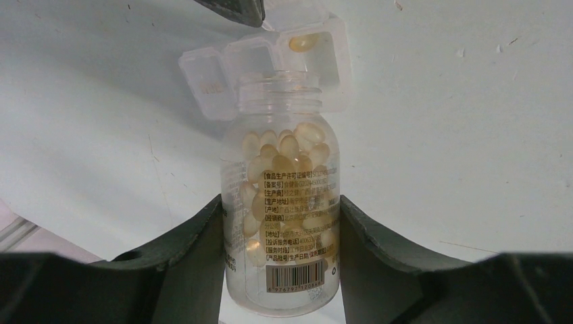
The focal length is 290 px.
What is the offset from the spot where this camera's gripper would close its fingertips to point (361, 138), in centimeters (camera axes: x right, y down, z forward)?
(4.4, -3.3, 2.1)

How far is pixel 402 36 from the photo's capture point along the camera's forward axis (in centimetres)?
12.9

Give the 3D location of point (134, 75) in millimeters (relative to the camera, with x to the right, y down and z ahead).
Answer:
(-110, -62, 206)

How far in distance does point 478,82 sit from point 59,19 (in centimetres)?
26.1

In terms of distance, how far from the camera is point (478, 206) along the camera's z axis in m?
0.17

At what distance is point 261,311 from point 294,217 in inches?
1.50

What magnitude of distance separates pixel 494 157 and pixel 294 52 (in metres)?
0.12

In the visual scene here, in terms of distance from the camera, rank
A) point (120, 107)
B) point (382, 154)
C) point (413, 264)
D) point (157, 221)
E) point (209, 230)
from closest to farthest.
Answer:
point (413, 264) → point (209, 230) → point (382, 154) → point (120, 107) → point (157, 221)

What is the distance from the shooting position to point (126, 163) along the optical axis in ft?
0.94

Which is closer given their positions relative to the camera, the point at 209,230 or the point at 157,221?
the point at 209,230

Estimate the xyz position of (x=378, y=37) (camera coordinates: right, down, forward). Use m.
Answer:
(0.041, -0.057, 0.133)

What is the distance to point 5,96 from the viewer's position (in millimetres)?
292

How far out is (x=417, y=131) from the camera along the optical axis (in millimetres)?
154

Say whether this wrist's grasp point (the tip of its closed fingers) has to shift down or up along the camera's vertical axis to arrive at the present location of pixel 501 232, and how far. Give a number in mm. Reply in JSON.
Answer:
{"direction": "down", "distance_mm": 24}

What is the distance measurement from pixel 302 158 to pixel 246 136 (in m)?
0.02

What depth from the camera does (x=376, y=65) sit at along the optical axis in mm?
141

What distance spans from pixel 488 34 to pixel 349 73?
0.06 metres

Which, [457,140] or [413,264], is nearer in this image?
[413,264]

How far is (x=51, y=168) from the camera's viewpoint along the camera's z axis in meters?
0.36

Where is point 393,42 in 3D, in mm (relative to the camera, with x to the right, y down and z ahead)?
(48, -55, 132)

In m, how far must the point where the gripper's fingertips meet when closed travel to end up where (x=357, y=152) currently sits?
0.06

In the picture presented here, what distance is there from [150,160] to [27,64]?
0.415 ft

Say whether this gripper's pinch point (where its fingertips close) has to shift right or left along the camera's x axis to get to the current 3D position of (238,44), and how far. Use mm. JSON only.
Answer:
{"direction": "left", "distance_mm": 26}

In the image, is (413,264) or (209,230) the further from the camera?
(209,230)

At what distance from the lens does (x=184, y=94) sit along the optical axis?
7.87 inches

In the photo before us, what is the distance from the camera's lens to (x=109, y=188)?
337 millimetres

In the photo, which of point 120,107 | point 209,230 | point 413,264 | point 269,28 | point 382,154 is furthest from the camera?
point 120,107
